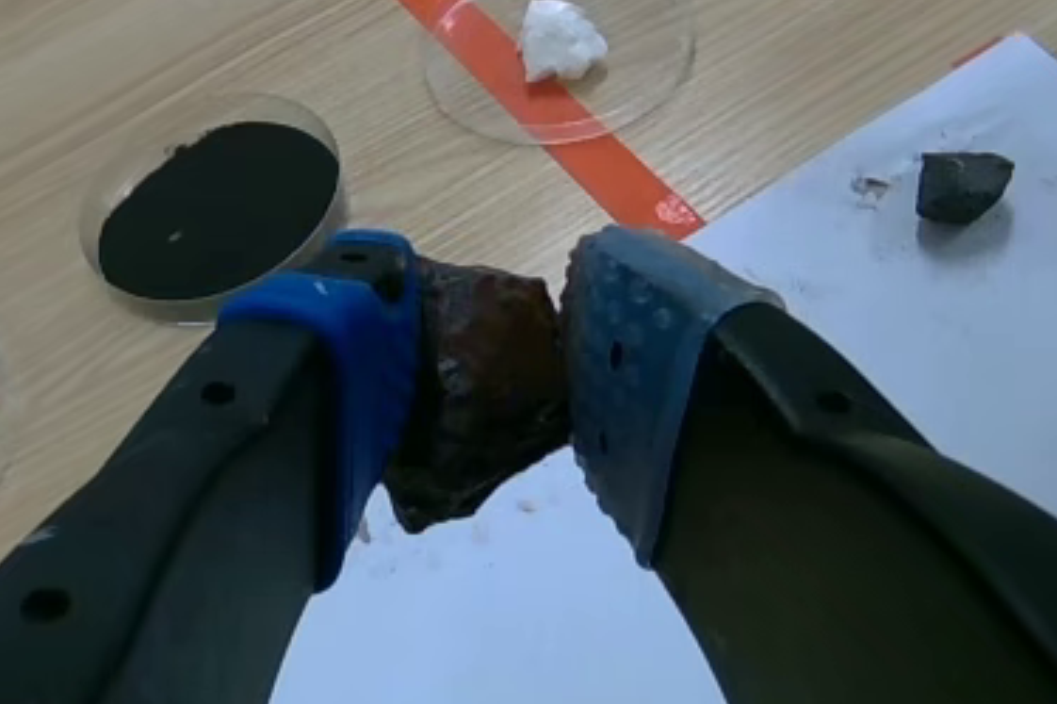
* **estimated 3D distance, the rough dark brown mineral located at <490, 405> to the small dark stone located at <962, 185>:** 21.1 cm
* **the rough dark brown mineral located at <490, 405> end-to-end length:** 3.3 cm
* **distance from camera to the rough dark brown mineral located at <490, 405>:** 14.2 cm
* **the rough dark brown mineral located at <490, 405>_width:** 2.1 cm
